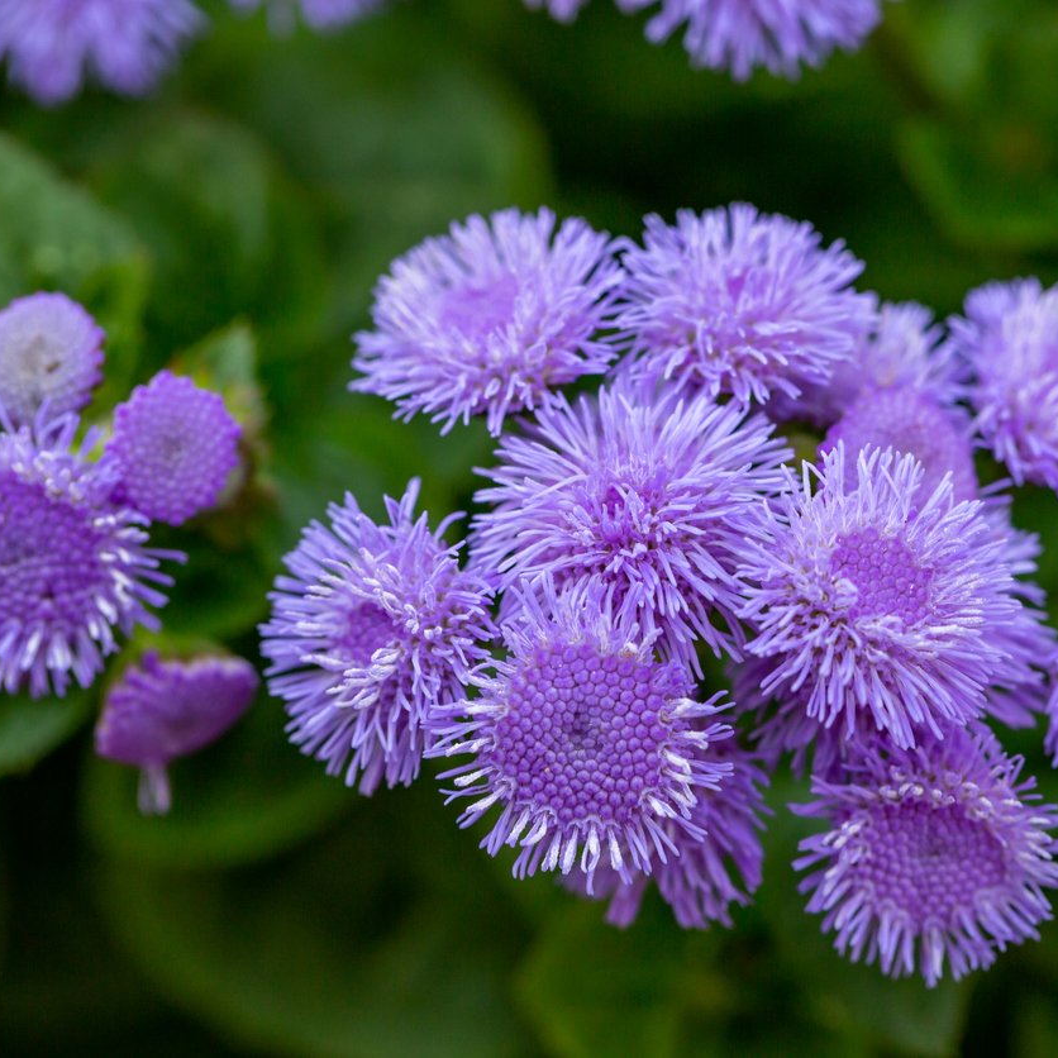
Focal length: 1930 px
**Question:** The flower head profile at (x=373, y=639) less wide than 0.8 in? Return a boolean.
**Answer:** True

**Question:** is the ageratum flower at (x=639, y=508) thinner than 0.9 in across
Return a boolean.
**Answer:** True

